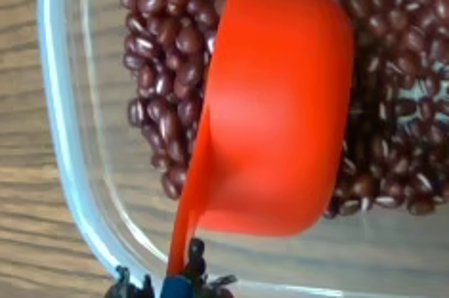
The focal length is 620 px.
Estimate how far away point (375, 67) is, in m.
0.168
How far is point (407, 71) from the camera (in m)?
0.166
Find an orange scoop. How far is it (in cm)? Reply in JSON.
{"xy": [274, 121], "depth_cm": 13.2}
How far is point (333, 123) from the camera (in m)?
0.137
